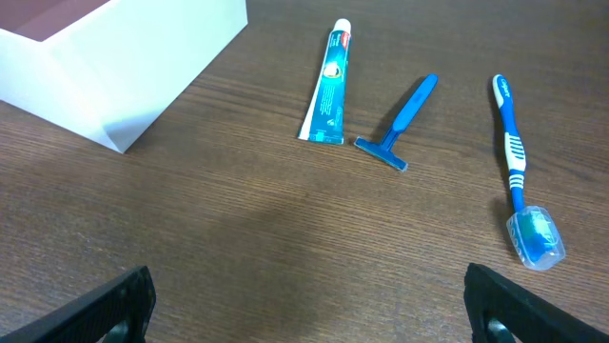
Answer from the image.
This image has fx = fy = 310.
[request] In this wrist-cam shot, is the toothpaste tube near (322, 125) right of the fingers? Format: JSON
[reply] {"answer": true}
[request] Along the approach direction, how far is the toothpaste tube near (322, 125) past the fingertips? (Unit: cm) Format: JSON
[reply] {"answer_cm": 16.3}
